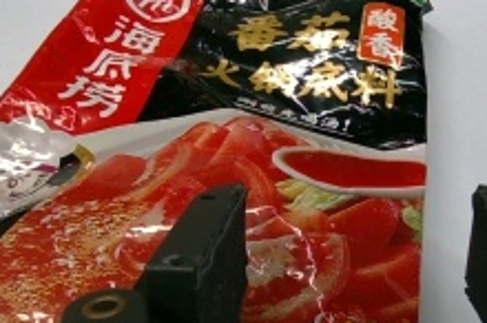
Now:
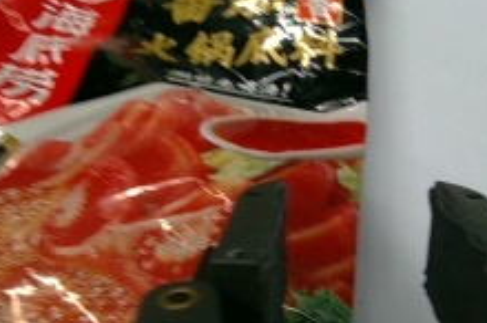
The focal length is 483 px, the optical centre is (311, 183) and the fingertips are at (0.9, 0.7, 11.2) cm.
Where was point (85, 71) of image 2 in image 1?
[152, 90]
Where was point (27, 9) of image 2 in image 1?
[100, 25]
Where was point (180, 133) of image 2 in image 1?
[253, 160]
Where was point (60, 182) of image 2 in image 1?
[138, 198]
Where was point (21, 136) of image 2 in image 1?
[92, 147]
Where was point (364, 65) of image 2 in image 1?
[423, 108]
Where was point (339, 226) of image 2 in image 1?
[404, 265]
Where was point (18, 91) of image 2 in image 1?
[90, 104]
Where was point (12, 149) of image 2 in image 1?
[84, 160]
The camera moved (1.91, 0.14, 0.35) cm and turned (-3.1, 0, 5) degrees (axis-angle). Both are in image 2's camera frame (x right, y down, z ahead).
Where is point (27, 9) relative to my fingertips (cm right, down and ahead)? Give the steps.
In image 1: (100, 25)
Lens distortion: small
Corrected for the turn = (100, 25) rotated by (3.1, 0, -5) degrees = (82, 15)
Parallax in x = 82 − 27 = 55 px
Pixels from centre = 82 − 311 = -229 px
Depth = (focal length × move right − pixels from centre × move ahead) ÷ parallax = (483 × 1.91 − (-229) × 0.35) ÷ 55 = (922.53 − (-80.15)) ÷ 55 = 1002.68 ÷ 55 = 18.2 cm
Right of the camera = (x − centre x) × depth ÷ focal length = (27 − 311) × 18.2 ÷ 483 = -10.7 cm
Down from the camera = (y − centre y) × depth ÷ focal length = (9 − 183) × 18.2 ÷ 483 = -6.6 cm
From the fingertips = (right, down, depth) − fingertips = (-10.7, -6.6, 18.2) − (0.9, 0.7, 11.2) = (-11.6, -7.3, 7.0) cm
Between the fingers? no
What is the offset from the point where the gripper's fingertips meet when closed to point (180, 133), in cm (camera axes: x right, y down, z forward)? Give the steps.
In image 1: (253, 160)
Lens distortion: small
Corrected for the turn = (253, 160) rotated by (3.1, 0, -5) degrees = (250, 139)
Parallax in x = 250 − 180 = 70 px
Pixels from centre = 250 − 311 = -61 px
Depth = (focal length × move right − pixels from centre × move ahead) ÷ parallax = (483 × 1.91 − (-61) × 0.35) ÷ 70 = (922.53 − (-21.35)) ÷ 70 = 943.88 ÷ 70 = 13.5 cm
Right of the camera = (x − centre x) × depth ÷ focal length = (180 − 311) × 13.5 ÷ 483 = -3.7 cm
Down from the camera = (y − centre y) × depth ÷ focal length = (133 − 183) × 13.5 ÷ 483 = -1.4 cm
From the fingertips = (right, down, depth) − fingertips = (-3.7, -1.4, 13.5) − (0.9, 0.7, 11.2) = (-4.6, -2.1, 2.3) cm
Between the fingers? no
